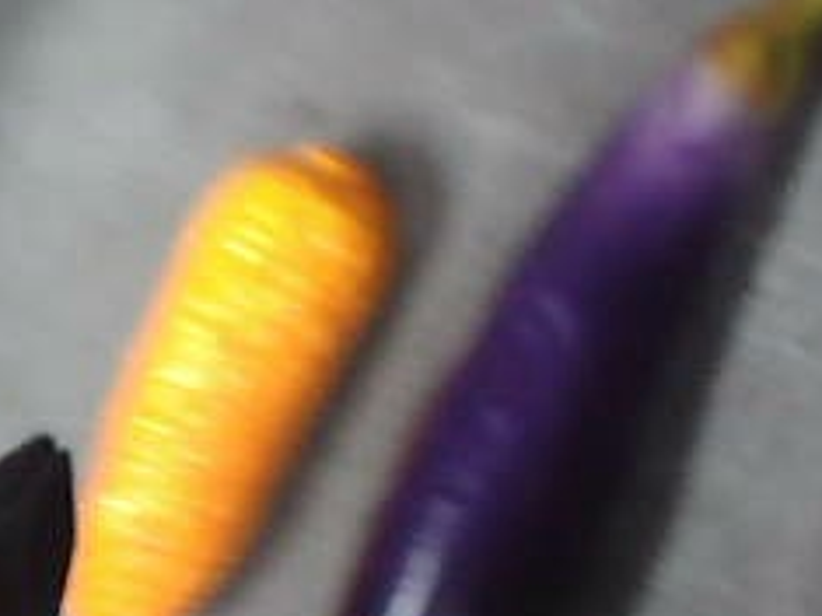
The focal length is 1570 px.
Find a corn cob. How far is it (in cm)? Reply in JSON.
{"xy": [229, 372], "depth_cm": 37.6}
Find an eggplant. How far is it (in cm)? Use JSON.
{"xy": [557, 358], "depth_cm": 32.5}
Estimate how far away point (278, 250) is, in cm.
37.6
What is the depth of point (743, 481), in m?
0.339
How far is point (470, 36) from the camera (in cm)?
40.6
